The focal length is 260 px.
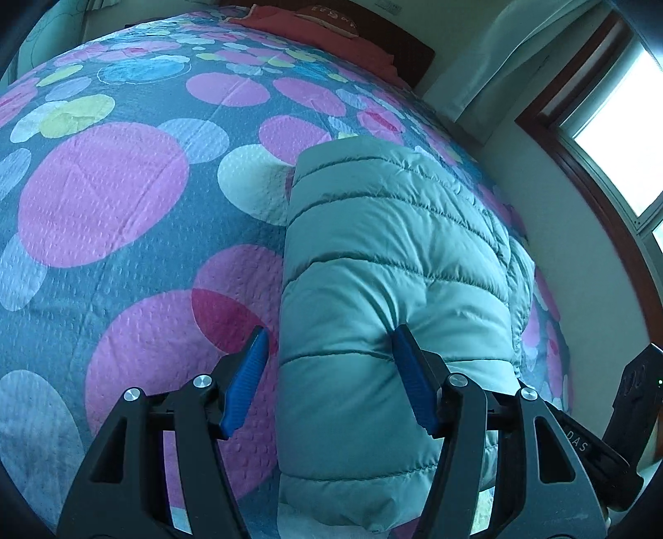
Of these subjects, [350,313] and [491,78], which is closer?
[350,313]

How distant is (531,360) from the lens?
0.993 ft

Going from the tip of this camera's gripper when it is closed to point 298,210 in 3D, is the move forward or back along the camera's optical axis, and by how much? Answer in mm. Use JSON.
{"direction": "forward", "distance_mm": 51}

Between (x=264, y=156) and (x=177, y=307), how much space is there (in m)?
0.186

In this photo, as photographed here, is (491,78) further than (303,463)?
Yes

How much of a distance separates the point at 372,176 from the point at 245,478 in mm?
202

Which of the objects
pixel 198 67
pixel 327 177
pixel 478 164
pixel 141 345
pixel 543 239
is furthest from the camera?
pixel 478 164

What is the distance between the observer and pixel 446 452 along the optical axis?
47 millimetres

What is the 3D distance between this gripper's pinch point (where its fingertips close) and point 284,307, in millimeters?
31

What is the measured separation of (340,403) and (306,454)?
3.0 centimetres

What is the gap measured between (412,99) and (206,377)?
4.773ft

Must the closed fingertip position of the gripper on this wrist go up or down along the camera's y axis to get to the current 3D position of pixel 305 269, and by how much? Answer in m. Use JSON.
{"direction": "up", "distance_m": 0.034}

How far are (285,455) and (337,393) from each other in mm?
43

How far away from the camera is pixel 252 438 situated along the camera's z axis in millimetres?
111

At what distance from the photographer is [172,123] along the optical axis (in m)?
0.205

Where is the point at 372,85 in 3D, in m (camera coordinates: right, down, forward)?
(0.149, -0.673, 0.760)

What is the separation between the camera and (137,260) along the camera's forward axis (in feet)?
0.432

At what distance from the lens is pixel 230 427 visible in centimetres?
6.3

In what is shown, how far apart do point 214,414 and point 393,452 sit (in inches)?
3.11

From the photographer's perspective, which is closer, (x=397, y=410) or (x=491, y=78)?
(x=397, y=410)

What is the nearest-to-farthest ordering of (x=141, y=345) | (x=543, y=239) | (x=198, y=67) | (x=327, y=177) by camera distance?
(x=141, y=345) < (x=327, y=177) < (x=198, y=67) < (x=543, y=239)

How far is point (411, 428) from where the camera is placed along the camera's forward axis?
9.7 cm

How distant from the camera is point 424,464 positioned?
8.5 cm

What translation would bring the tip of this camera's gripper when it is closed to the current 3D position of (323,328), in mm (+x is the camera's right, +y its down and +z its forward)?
(-4, -6, -11)

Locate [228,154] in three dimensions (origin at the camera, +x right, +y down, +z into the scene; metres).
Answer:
(-0.104, -0.114, 0.224)

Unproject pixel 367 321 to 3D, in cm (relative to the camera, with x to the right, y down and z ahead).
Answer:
(1.7, 2.6, 12.2)

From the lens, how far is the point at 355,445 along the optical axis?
0.093 m
